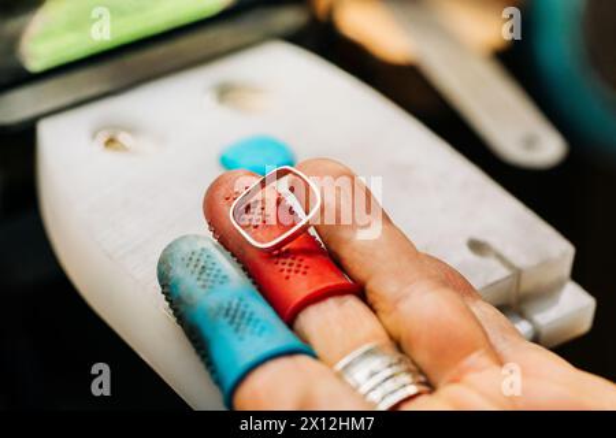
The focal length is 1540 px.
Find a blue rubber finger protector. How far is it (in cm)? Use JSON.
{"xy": [222, 312], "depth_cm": 32.8}
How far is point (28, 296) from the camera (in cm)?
46.7
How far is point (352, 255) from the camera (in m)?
0.35
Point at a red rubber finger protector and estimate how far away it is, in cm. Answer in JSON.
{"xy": [277, 267], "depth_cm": 34.1}
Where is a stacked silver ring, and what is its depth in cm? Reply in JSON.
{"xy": [382, 375], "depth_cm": 32.5}
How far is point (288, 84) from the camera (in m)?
0.43
